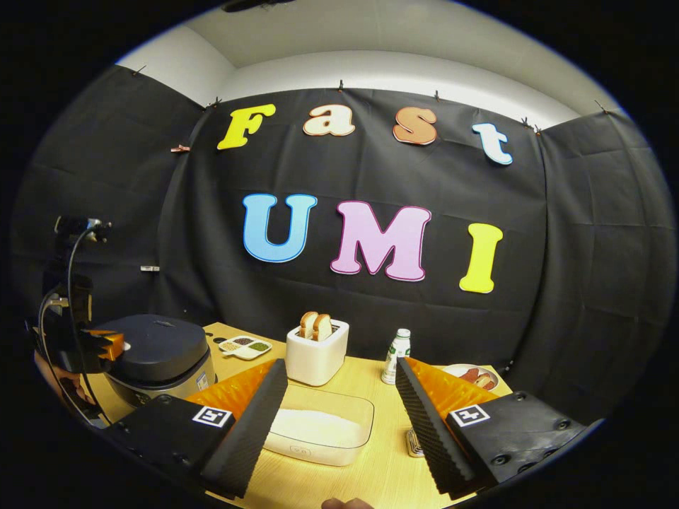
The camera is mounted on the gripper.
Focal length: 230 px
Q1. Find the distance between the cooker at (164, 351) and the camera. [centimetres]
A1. 25.8

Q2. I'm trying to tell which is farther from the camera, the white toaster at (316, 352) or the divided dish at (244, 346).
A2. divided dish

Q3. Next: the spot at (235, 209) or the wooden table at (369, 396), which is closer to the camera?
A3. wooden table at (369, 396)

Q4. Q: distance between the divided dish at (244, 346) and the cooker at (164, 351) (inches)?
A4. 17.8

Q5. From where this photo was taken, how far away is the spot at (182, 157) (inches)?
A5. 32.4

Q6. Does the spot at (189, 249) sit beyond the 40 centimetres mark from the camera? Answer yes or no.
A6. Yes.

